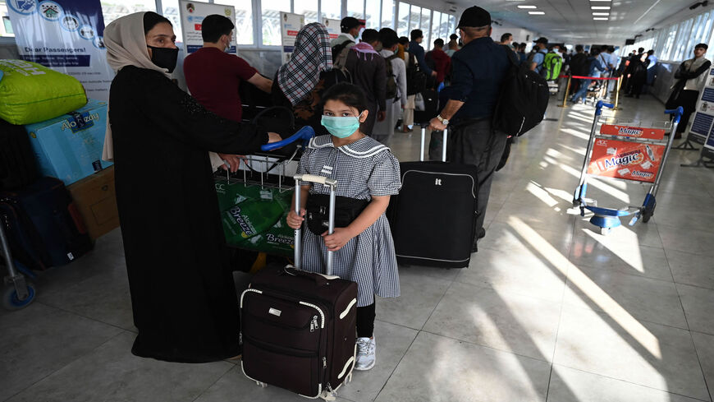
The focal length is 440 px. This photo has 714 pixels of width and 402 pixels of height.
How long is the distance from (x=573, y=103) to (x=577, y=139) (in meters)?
5.58

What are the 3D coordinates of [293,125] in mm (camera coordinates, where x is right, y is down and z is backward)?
(-303, -359, -2109)

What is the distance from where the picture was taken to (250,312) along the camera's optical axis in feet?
5.32

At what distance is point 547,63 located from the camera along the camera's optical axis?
1127 centimetres

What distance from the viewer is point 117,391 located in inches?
70.5

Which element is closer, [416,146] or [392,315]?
[392,315]

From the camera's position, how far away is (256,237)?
7.32ft

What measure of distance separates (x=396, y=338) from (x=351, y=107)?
1.17 meters

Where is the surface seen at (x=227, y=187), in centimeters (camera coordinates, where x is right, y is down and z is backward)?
(-63, -7, -216)

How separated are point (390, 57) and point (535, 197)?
2.19m

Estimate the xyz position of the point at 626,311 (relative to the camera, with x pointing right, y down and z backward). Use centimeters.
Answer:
(147, 60, -241)

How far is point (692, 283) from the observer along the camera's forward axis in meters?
2.73

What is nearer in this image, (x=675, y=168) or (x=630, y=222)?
(x=630, y=222)

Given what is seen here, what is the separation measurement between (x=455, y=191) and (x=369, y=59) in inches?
72.6

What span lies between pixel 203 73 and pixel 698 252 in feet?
11.8

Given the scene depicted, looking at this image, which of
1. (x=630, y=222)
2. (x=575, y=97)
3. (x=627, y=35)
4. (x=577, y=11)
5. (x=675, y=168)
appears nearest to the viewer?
(x=630, y=222)

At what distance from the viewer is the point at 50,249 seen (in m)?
2.42

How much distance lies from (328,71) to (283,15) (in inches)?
173

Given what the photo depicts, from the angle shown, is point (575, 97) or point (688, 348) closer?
point (688, 348)

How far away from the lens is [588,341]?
7.10 feet

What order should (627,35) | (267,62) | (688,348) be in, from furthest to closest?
(627,35), (267,62), (688,348)

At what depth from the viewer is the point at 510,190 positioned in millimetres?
4477

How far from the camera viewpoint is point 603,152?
3623mm
